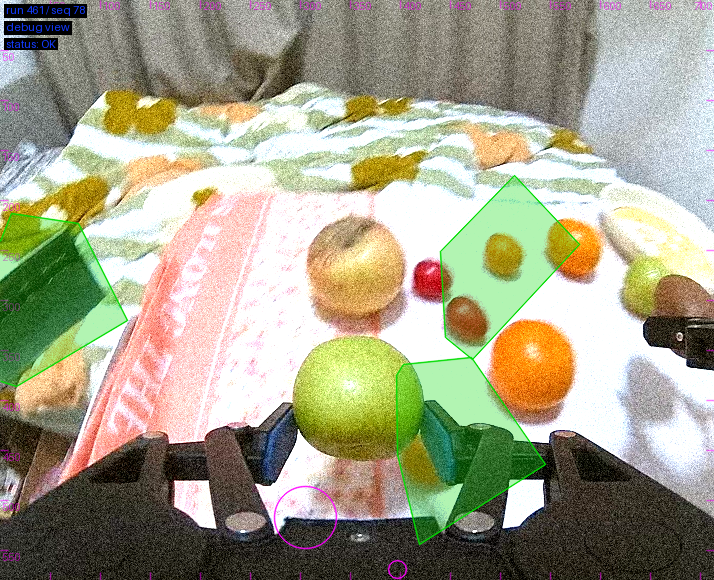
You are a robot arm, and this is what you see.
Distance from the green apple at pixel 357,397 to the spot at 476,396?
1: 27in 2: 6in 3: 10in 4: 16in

2

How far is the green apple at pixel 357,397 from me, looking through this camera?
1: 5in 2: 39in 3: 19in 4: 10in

1

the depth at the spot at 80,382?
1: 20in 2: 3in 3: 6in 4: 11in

1

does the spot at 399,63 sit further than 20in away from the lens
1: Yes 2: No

1

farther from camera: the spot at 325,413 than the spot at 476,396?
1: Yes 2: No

2

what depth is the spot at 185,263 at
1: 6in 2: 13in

2

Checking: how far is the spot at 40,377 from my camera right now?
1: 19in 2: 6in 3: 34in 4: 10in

1

